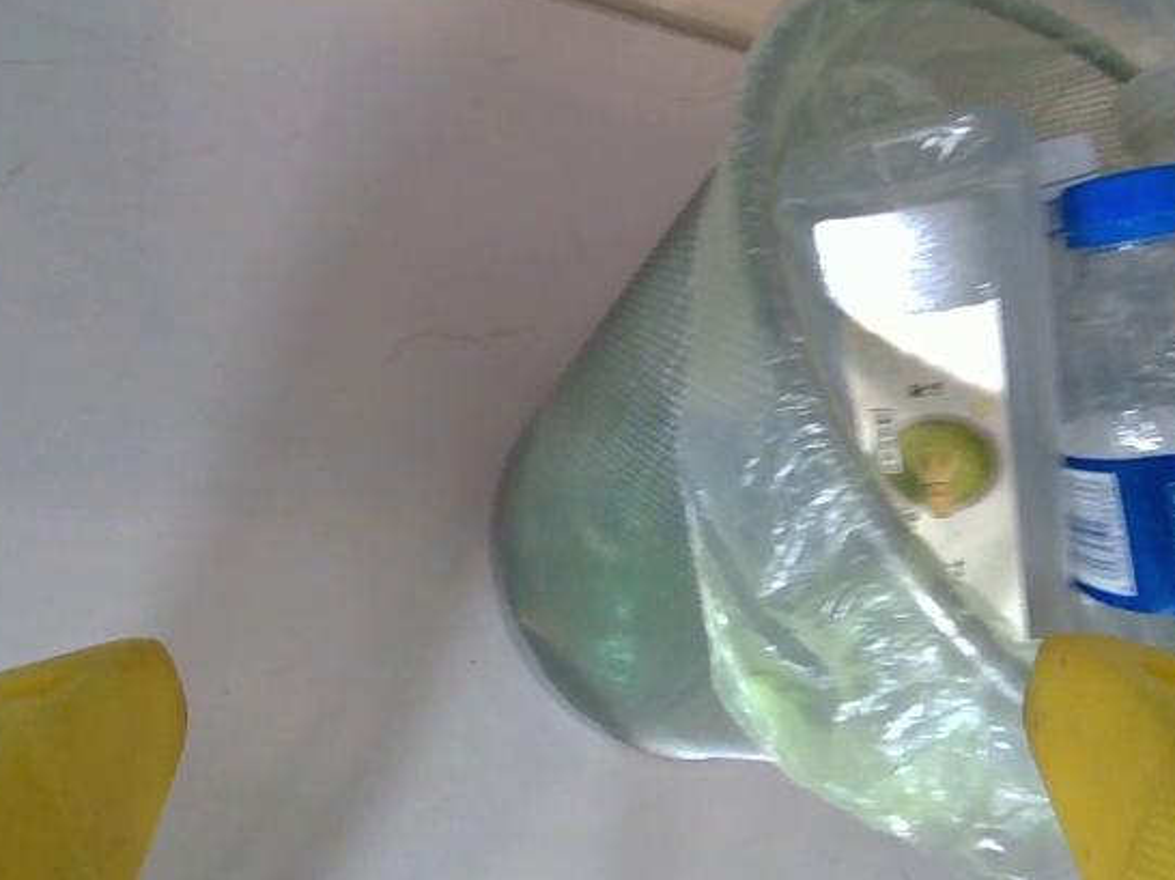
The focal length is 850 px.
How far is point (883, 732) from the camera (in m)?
0.177
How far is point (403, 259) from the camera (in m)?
0.484
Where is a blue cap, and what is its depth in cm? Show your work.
Location: (1139, 205)
Edge pixels: (1119, 172), (1133, 242)
Span in pixels = √((1133 − 1119)² + (242 − 172)²) = 71 px
True span ≈ 1.9 cm
Depth = focal length × true span / span in pixels = 850 × 1.9 / 71 = 22.7 cm
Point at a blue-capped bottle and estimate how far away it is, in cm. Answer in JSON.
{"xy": [1169, 384], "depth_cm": 21.0}
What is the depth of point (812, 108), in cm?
22.9
